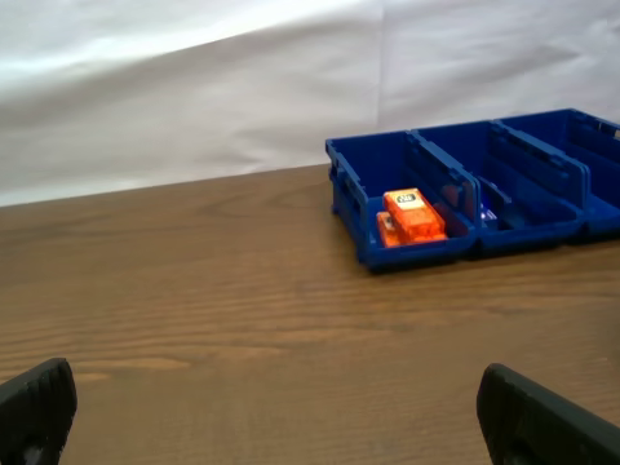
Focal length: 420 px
### How distant is the blue tray at column 574, row 178 from the gripper fingertips in cm? Digits only.
39.3

### How far back from the lens is the orange box at column 419, row 221 in cm? Digits only.
38.3

### Side of the orange box at column 419, row 221 with respect to the end effector: left or right?
right

